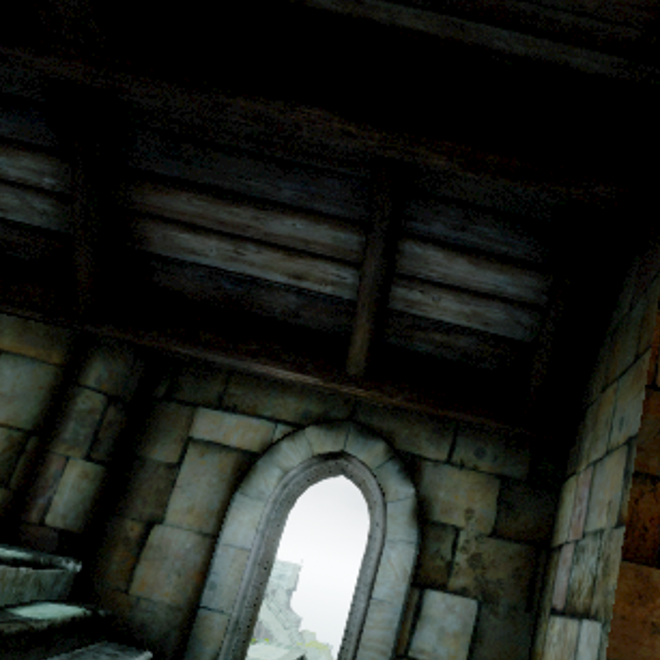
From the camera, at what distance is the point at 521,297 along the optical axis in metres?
4.38

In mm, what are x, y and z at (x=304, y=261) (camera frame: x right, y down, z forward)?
(-127, -438, 4714)

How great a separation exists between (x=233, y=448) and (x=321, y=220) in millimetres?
1734

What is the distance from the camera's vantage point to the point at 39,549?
15.6 feet

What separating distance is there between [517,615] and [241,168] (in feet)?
11.3

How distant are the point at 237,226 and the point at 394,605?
8.91 feet

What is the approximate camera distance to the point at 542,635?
4032 mm

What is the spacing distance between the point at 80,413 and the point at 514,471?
3.00 metres

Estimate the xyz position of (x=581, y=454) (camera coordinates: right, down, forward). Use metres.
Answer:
(1.63, 0.81, 4.18)

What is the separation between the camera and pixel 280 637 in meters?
74.2

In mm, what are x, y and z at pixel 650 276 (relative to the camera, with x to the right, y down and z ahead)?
(1751, -294, 3522)

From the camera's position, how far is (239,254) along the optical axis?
4.83 metres

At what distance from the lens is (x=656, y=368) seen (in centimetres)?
312

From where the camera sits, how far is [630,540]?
9.37 feet

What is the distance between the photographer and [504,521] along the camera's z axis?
4630mm

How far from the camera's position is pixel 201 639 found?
181 inches

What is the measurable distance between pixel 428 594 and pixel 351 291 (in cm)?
212
